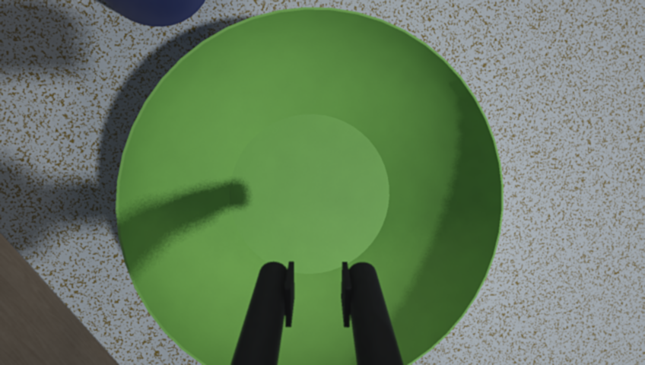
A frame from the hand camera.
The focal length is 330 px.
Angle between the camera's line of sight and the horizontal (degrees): 81°
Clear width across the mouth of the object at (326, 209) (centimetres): 20.9 cm
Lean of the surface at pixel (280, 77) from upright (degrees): 40°
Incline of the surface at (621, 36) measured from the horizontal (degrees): 0°
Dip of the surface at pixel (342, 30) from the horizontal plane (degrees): 71°
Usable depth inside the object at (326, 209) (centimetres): 6.7 cm
